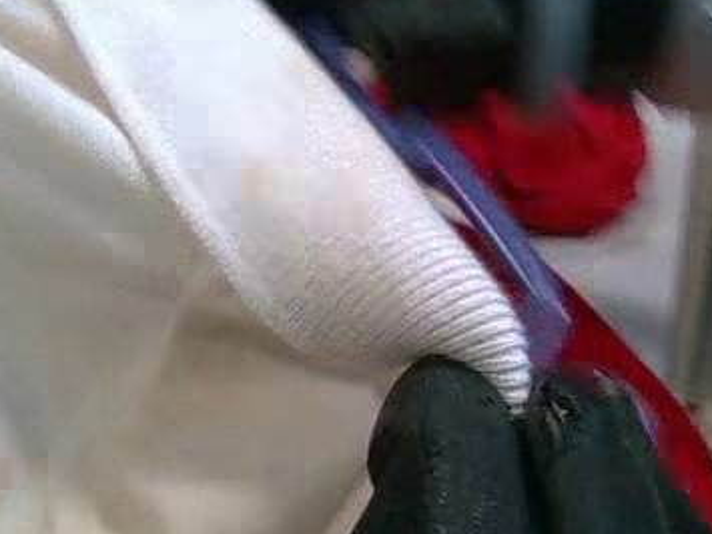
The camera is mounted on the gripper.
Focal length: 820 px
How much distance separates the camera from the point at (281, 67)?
It's about 105 millimeters away.
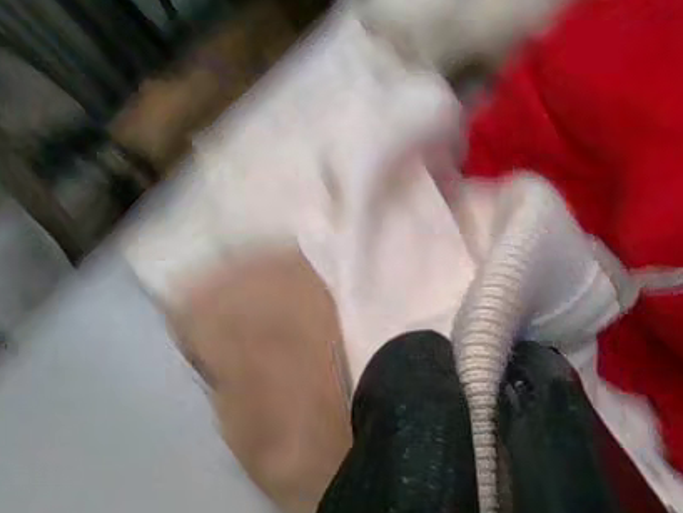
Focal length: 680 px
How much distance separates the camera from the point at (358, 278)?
It's about 207 millimeters away.
